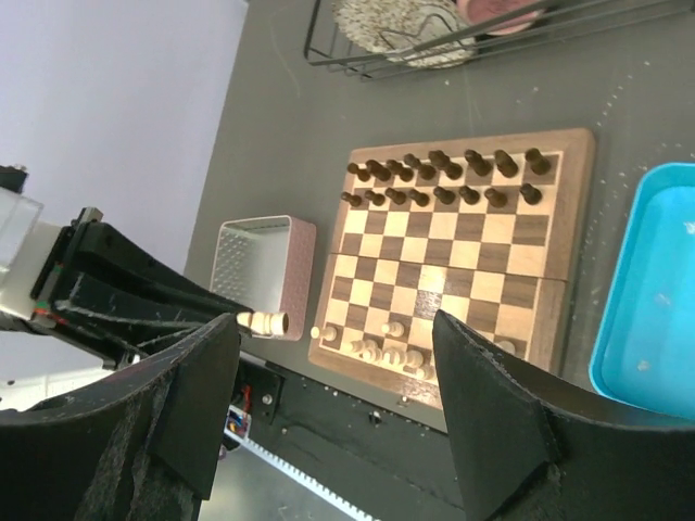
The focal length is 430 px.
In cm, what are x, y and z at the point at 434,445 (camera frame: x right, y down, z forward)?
(9.1, 18.9, 44.2)

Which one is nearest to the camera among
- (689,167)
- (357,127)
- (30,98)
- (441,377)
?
(441,377)

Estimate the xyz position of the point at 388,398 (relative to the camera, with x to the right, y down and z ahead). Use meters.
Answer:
(0.047, 0.156, 0.490)

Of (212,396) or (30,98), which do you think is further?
(30,98)

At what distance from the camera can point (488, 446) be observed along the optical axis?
0.094m

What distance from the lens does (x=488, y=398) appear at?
0.094m

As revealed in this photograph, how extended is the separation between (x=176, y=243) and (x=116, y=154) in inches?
7.88

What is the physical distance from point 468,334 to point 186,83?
2.940ft

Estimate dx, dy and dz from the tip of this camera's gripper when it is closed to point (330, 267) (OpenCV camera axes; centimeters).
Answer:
(-1.8, -1.6, 40.4)

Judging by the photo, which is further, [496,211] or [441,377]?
[496,211]

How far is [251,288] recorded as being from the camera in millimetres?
689

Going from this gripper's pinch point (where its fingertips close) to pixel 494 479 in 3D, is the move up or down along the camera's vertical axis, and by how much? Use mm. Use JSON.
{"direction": "down", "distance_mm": 26}

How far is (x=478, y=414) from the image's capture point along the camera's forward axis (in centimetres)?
10.1

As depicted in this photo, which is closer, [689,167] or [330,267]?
[689,167]

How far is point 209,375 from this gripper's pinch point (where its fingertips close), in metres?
0.050

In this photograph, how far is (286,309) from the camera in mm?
574

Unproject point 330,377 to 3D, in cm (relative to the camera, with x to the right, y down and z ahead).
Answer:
(-2.2, 14.6, 55.1)

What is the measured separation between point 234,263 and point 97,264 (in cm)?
44.4

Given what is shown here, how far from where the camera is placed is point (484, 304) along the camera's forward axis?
0.414 metres

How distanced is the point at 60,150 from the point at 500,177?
2.304 feet

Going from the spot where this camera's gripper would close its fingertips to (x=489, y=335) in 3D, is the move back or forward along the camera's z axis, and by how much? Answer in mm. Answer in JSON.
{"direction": "forward", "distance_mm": 257}

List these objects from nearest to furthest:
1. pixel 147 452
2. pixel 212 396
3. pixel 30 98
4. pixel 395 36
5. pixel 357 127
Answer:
pixel 147 452 < pixel 212 396 < pixel 395 36 < pixel 357 127 < pixel 30 98

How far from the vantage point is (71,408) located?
69 mm

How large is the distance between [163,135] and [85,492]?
2.883 ft

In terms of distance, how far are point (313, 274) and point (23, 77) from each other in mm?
555

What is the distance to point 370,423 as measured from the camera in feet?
1.631

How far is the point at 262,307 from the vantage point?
660 millimetres
